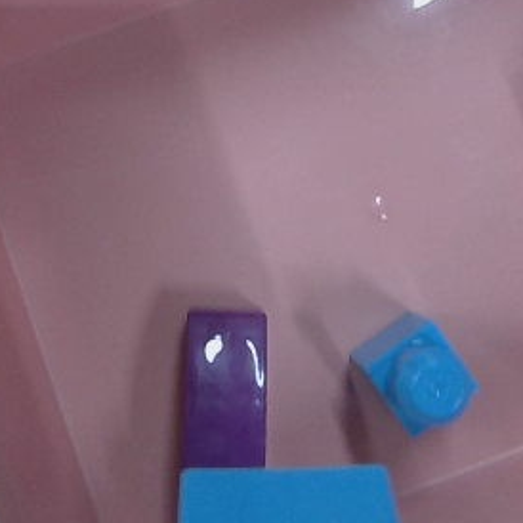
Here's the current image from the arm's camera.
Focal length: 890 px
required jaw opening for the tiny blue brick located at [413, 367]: 3.2 cm
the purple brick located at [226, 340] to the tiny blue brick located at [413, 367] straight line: 7.5 cm
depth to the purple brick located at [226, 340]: 35.0 cm
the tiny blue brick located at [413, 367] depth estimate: 31.5 cm
